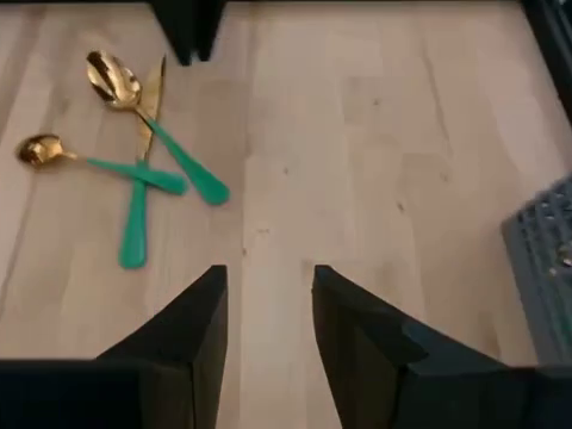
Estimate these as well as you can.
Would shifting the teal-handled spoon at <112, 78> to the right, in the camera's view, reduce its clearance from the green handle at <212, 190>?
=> yes
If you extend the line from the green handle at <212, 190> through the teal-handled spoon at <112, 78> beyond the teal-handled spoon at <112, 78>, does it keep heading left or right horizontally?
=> left
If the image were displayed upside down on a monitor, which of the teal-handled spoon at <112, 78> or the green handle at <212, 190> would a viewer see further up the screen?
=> the green handle
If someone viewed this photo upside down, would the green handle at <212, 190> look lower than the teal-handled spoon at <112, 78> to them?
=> no
